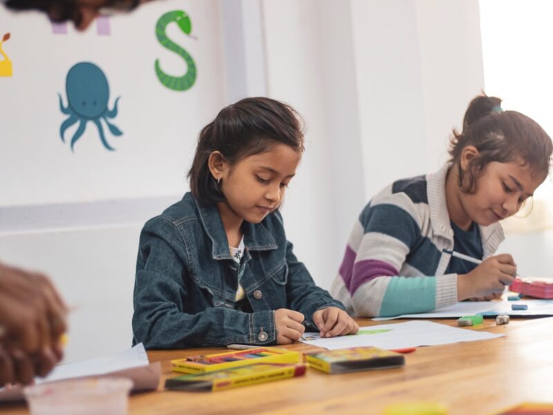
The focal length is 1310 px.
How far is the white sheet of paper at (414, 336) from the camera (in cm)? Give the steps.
Endpoints: (302, 341), (501, 335)
Real size ≈ 24.6 cm
Size in pixels = sqrt((501 - 302)^2 + (341 - 335)^2) = 199 px
Distance = focal length * real size / size in pixels = 1310 * 24.6 / 199 = 161.9 cm
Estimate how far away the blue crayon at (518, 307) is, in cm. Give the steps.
Endpoints: (511, 307), (528, 307)
Real size ≈ 2.4 cm
Size in pixels = 528 - 511 = 17 px
Distance = focal length * real size / size in pixels = 1310 * 2.4 / 17 = 184.9 cm
